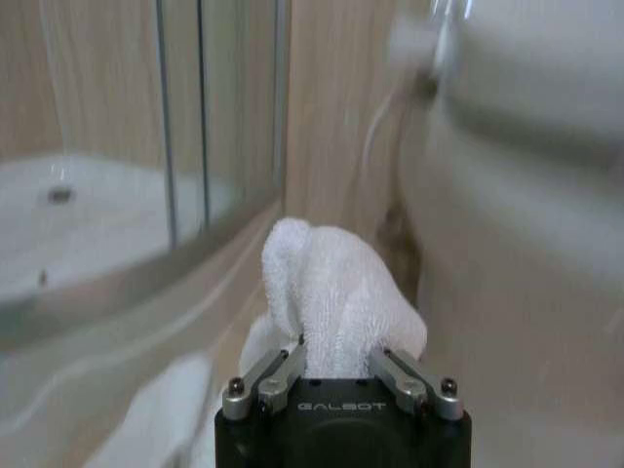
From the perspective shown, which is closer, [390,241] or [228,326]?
[228,326]

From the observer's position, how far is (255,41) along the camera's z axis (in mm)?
838

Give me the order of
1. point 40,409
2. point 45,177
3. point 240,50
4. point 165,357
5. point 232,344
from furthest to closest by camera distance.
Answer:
point 45,177, point 240,50, point 232,344, point 165,357, point 40,409

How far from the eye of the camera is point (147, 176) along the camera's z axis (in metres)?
1.08

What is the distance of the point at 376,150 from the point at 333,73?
7.94 inches

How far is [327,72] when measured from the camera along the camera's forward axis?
34.99 inches

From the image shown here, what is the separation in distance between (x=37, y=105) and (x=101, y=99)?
9.51 inches

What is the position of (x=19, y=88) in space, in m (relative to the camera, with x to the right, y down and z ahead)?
(-0.967, -0.364, 1.035)

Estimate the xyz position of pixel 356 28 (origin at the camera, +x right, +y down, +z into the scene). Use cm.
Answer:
(11.5, -41.9, 84.8)

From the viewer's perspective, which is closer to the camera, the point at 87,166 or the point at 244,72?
the point at 244,72

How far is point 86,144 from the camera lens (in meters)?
1.12

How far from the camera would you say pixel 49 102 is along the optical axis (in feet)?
3.65

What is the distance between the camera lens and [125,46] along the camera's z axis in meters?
1.00

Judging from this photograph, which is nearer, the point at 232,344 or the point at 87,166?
the point at 232,344

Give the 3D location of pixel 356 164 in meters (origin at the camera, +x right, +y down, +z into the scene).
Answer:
(0.124, -0.158, 0.923)

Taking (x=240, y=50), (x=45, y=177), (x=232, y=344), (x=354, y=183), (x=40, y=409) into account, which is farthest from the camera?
(x=45, y=177)

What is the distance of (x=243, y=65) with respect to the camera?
2.759 feet

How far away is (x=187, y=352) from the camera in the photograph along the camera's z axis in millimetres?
625

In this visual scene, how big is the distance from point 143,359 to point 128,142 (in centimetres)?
74.8

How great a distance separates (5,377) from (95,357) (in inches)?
4.06

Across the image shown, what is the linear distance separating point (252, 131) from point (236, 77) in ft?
0.40

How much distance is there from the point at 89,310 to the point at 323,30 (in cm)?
74.2

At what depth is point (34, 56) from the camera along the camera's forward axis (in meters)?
1.06
